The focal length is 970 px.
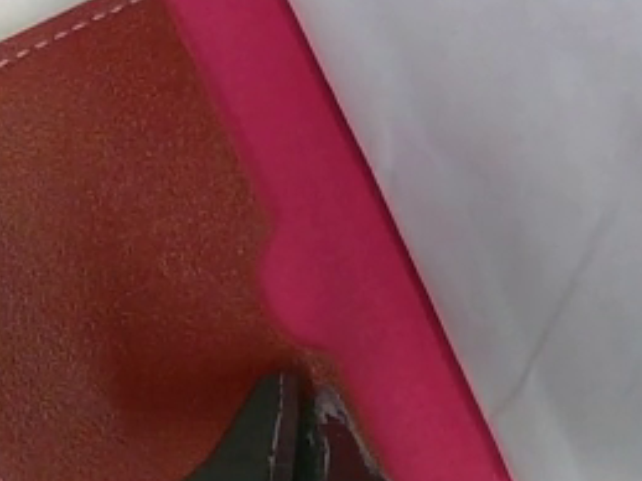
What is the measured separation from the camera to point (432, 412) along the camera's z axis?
6.25 inches

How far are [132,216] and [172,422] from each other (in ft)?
0.109

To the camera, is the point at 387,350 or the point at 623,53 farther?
the point at 387,350

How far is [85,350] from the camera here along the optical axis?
0.149 meters

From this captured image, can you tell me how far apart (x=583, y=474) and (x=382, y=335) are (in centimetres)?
3.7

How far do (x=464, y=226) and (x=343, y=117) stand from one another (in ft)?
0.088

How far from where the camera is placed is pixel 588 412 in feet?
0.451

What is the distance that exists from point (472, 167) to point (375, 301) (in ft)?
0.104

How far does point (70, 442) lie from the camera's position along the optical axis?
0.150 metres

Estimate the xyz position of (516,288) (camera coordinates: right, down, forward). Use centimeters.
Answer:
(2.8, 0.7, 13.8)

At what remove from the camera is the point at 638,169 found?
0.370 ft

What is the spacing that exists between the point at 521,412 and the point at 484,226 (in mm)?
32

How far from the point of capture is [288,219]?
0.501 ft

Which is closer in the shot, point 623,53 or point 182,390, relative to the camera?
point 623,53

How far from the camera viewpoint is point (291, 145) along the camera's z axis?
0.152m

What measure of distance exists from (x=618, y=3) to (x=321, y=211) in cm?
6.1

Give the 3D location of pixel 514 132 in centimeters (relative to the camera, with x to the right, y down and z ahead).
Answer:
(2.5, -1.4, 12.5)

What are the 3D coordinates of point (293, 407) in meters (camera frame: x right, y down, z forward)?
(-0.004, 0.023, 0.130)

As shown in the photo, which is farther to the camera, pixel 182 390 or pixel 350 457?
pixel 182 390

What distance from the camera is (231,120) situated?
0.150 metres

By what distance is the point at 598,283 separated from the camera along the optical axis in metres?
0.125
